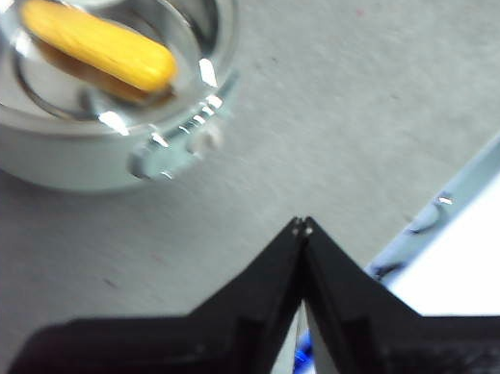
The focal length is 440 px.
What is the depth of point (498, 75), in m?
0.646
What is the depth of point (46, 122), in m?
0.293
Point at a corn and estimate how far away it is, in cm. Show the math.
Pixel: (114, 49)
Endpoints: (23, 5), (171, 77)
Apparent size = sqrt((171 - 23)**2 + (77 - 5)**2) = 165 px
Actual size ~ 14.0 cm
Distance from the camera = focal length * actual size / apparent size = 440 * 14.0 / 165 = 37.3 cm
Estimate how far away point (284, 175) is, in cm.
48.2
